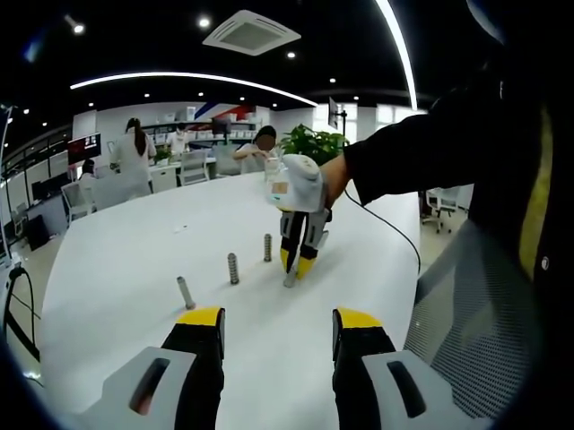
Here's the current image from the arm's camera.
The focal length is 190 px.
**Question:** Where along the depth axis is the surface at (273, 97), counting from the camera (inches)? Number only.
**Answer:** 208.7

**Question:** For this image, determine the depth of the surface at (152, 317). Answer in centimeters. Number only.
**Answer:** 21.2

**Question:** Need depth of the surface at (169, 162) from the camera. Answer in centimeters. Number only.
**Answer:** 287.3

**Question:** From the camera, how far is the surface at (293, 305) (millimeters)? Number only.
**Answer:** 270

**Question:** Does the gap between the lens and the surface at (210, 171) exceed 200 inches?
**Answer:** No

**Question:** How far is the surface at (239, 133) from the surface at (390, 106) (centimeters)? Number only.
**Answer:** 457.2

